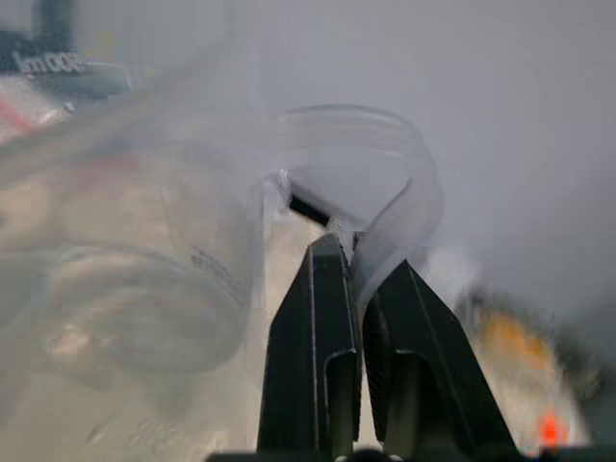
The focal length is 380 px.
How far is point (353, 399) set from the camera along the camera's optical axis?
6.4 cm

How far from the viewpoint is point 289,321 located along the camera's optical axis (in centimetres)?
6.5

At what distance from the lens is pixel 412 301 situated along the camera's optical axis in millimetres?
67

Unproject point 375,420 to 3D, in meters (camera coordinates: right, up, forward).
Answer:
(0.014, -0.036, 0.072)

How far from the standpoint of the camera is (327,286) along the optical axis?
0.07m

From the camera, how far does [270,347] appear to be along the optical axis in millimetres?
62

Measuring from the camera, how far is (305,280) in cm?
7.1

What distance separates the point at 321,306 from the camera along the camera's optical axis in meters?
0.07

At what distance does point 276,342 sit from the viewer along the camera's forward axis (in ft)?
0.20

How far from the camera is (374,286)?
69 mm
